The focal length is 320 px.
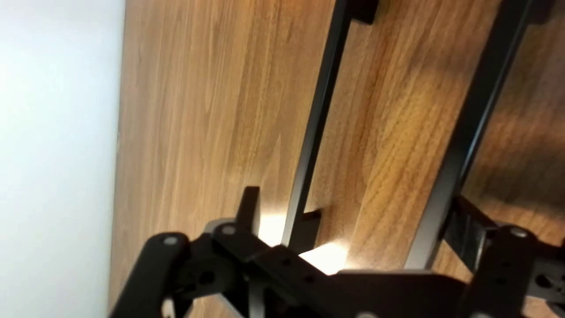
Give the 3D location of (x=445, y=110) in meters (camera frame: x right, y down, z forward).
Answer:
(0.098, -0.031, 0.198)

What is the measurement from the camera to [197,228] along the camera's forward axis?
0.441m

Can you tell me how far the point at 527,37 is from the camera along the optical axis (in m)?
0.165

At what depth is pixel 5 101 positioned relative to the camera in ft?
1.864

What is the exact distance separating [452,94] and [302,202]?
0.127 m

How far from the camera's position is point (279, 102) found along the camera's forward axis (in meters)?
0.306

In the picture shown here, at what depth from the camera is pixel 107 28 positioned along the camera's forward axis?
60.3cm

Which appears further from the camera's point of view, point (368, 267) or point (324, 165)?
point (324, 165)

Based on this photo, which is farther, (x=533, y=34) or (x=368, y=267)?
(x=368, y=267)

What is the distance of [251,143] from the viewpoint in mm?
343

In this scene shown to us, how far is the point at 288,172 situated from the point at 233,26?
0.568 feet

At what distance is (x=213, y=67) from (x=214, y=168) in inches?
4.79

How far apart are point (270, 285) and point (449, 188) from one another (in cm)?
9.7

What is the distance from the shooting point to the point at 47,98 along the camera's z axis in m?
0.597

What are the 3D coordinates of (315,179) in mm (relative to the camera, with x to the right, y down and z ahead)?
(27, 16, 279)

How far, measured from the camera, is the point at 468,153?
0.448 ft

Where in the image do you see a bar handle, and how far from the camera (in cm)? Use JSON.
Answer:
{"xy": [315, 121], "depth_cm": 23.0}

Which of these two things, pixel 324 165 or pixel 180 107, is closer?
pixel 324 165
